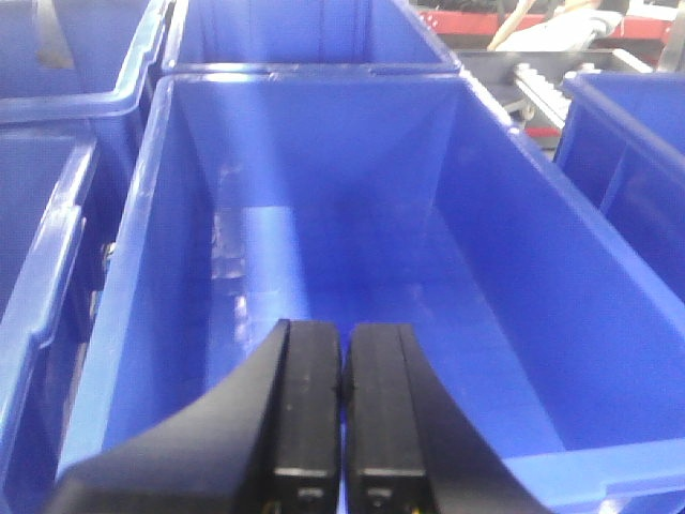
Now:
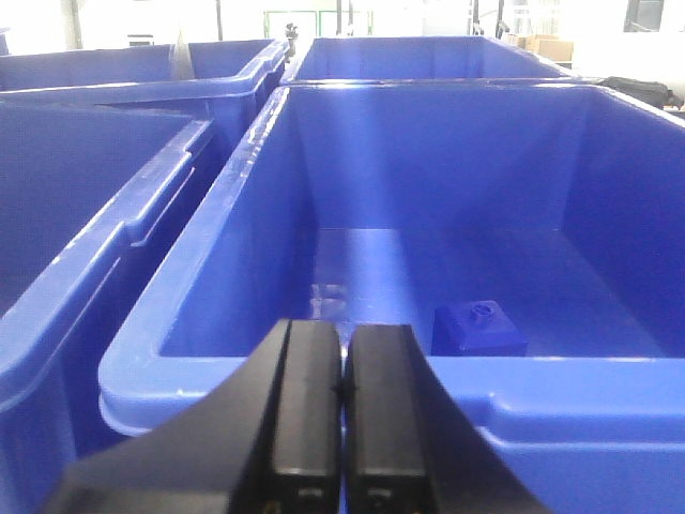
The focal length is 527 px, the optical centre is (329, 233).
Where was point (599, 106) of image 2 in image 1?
[466, 100]
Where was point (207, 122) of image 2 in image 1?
[90, 148]
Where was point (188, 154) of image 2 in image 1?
[78, 209]
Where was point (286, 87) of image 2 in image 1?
[170, 78]
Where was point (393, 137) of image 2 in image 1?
[282, 126]
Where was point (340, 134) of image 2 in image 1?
[230, 124]
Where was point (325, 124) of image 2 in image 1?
[214, 116]
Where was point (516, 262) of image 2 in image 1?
[394, 241]
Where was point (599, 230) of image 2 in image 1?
[462, 213]
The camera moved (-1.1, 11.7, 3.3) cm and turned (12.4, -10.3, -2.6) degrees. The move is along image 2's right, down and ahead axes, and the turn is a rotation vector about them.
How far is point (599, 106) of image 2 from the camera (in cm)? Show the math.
Same point in image 1: (466, 100)
Lens distortion: small
Corrected for the turn = (466, 100) rotated by (-12.4, 10.3, 2.6) degrees = (571, 221)
Shift in y = 221 - 106 = 115 px
Pixels from centre = 221 - 233 = -12 px
Depth = (focal length × move down - pixels from centre × move ahead) / shift = (527 × 11.7 - (-12) × 3.3) / 115 = (6165.9 - (-39.6)) / 115 = 6205.5 / 115 = 54.0 cm
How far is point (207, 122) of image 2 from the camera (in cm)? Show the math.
Same point in image 1: (90, 148)
Lens distortion: small
Corrected for the turn = (90, 148) rotated by (-12.4, 10.3, 2.6) degrees = (200, 257)
Shift in y = 257 - 122 = 135 px
Pixels from centre = 257 - 233 = 24 px
Depth = (focal length × move down - pixels from centre × move ahead) / shift = (527 × 11.7 - 24 × 3.3) / 135 = (6165.9 - 79.2) / 135 = 6086.7 / 135 = 45.1 cm
